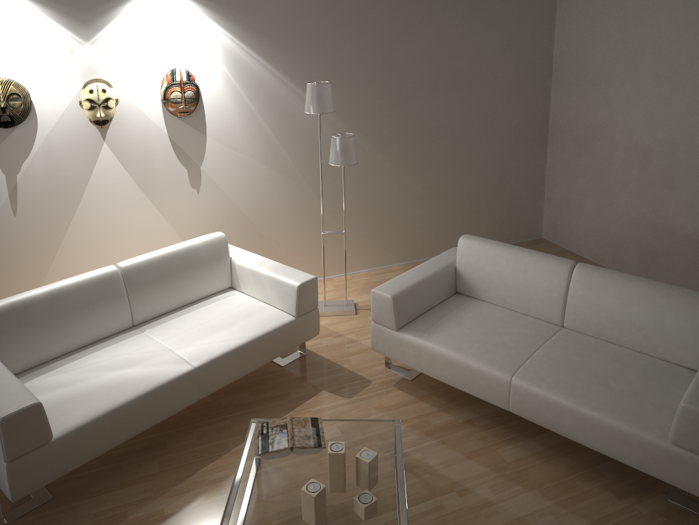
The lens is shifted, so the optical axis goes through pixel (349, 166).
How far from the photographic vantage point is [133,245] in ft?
14.0

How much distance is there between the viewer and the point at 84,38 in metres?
3.86

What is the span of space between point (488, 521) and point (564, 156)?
355 cm

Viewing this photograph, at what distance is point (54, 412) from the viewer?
2.65m

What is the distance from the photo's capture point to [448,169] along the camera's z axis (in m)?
5.19

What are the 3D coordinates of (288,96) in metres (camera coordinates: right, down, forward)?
(-0.46, -0.52, 4.49)

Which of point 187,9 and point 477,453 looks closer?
point 477,453

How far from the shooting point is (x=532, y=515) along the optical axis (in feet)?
8.36

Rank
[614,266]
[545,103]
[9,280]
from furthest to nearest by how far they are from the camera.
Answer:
[545,103]
[614,266]
[9,280]

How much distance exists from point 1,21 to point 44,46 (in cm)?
26

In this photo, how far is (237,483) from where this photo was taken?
95.1 inches

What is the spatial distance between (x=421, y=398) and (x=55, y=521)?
185 centimetres

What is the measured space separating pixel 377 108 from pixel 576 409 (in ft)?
9.02

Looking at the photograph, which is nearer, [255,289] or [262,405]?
[262,405]

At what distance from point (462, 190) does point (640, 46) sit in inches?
71.4

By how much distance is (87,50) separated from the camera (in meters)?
3.88

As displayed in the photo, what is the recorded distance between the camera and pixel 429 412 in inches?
127

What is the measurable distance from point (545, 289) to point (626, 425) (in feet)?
3.02

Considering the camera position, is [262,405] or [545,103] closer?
[262,405]

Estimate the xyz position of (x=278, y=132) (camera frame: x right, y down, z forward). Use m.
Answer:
(-0.54, -0.26, 4.51)

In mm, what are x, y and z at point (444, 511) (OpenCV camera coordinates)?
(407, 1484, 2575)

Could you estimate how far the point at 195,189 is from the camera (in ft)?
14.3

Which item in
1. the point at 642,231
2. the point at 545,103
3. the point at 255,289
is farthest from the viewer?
the point at 545,103
